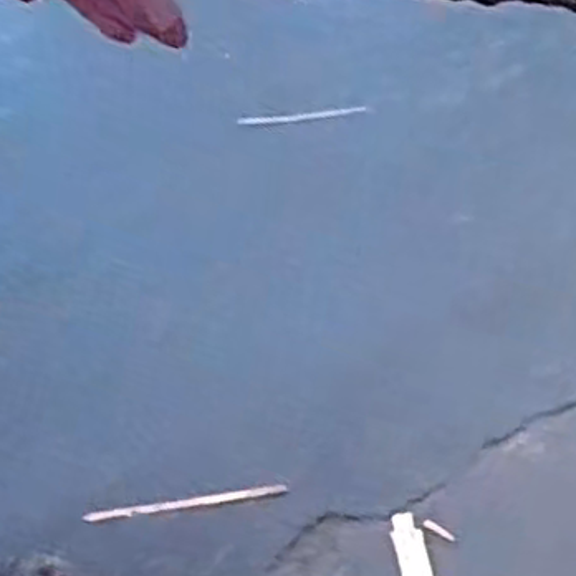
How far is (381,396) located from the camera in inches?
72.46

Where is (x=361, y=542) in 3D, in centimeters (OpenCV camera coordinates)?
(9.2, 31.6, 138.6)

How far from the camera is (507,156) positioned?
2224mm

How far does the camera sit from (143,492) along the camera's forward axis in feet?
5.237

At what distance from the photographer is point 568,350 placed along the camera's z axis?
193.2 cm

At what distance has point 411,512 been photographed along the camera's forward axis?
139.8 centimetres

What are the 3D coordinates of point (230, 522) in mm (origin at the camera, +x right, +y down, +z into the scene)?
(-78, 317, 1518)

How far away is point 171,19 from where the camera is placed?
825 millimetres

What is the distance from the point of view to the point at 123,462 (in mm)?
1572

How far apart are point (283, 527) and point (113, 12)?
0.842 metres

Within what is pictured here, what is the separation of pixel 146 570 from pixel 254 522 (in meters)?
0.156

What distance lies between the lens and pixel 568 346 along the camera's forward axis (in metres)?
1.952

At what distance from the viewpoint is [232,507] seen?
1.532 metres

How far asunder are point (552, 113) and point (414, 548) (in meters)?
1.215

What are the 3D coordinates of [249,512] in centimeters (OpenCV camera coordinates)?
(-5.3, 30.5, 152.6)
